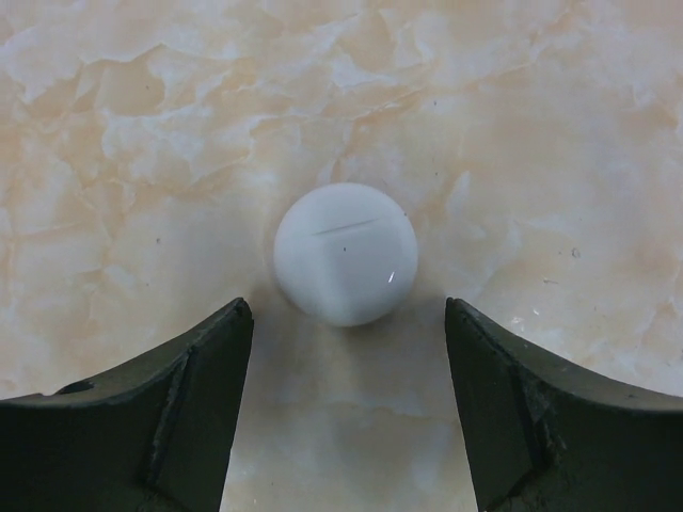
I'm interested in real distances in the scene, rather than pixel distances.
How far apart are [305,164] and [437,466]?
0.12 metres

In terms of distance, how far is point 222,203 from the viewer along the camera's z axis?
16.1cm

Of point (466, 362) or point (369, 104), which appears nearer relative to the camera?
point (466, 362)

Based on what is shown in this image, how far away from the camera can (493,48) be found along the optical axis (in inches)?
6.48

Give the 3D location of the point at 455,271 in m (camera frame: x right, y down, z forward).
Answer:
(0.040, 0.005, 0.154)

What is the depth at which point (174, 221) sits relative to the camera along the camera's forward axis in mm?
161

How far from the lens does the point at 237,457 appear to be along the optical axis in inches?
5.85

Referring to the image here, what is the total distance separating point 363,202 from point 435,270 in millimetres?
37

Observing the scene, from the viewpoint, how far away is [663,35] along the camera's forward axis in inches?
6.39

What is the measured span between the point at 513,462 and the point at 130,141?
17.0 centimetres

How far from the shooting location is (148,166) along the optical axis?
6.46 inches

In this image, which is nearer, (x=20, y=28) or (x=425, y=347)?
(x=425, y=347)

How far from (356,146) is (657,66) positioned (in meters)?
0.12

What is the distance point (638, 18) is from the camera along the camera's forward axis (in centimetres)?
16.4

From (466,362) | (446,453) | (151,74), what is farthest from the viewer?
(151,74)

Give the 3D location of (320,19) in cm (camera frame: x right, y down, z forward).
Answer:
(-1.1, -9.7, 16.9)

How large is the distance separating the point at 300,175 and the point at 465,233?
66 mm

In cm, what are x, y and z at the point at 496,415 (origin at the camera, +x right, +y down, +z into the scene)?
(3.3, 3.5, 9.2)

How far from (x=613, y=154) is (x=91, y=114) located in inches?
8.14

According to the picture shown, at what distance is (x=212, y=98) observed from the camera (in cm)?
16.7

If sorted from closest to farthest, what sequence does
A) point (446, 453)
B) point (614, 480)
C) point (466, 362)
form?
1. point (614, 480)
2. point (466, 362)
3. point (446, 453)

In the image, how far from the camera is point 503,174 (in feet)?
0.52

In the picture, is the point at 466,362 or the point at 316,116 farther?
the point at 316,116
